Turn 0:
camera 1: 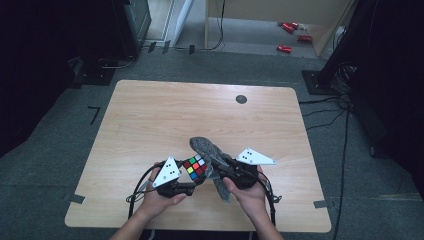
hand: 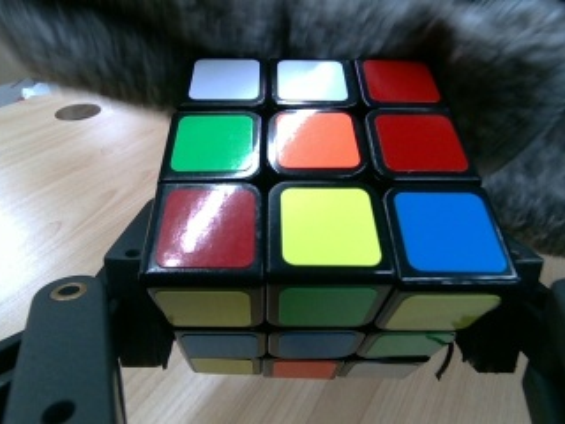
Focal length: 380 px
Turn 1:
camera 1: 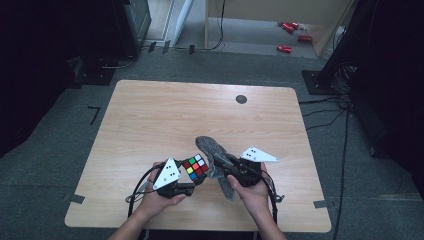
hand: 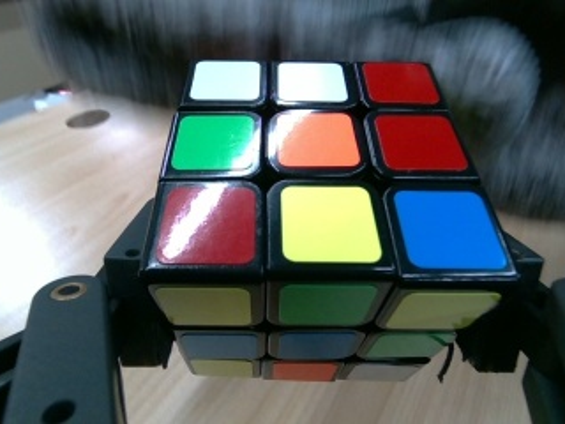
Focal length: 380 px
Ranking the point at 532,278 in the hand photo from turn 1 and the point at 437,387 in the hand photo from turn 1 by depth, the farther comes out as the point at 437,387 in the hand photo from turn 1.
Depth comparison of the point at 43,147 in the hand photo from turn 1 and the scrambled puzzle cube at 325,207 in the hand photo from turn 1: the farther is the point at 43,147 in the hand photo from turn 1.
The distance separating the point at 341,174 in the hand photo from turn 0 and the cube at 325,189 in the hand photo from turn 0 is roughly 0.005 m.
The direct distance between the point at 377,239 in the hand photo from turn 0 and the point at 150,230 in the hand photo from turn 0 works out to 0.039 m.
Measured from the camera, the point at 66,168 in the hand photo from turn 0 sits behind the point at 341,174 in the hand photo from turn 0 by 0.250 m.
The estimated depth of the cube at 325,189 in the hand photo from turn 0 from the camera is 0.072 m.
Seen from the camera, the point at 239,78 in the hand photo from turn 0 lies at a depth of 0.086 m.
